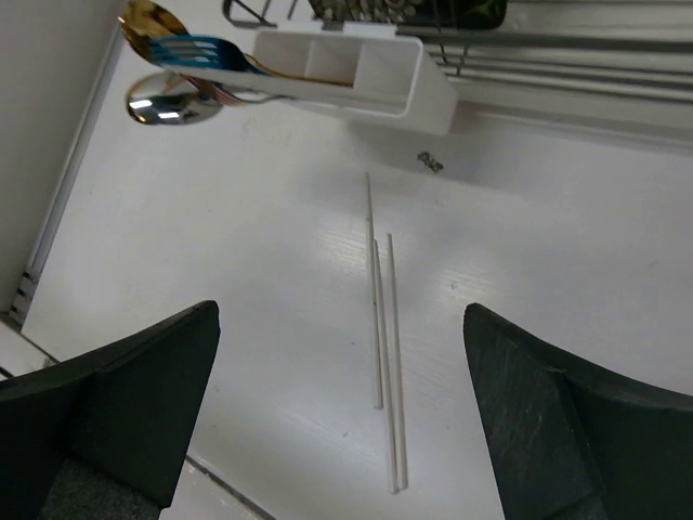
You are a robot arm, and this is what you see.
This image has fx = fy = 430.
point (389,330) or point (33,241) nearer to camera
Point (389,330).
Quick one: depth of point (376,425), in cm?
39.4 centimetres.
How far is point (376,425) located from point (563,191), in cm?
26.7 centimetres.
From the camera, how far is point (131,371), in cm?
9.2 centimetres.
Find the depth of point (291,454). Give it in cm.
42.5 centimetres.
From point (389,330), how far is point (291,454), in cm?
16.2 centimetres.
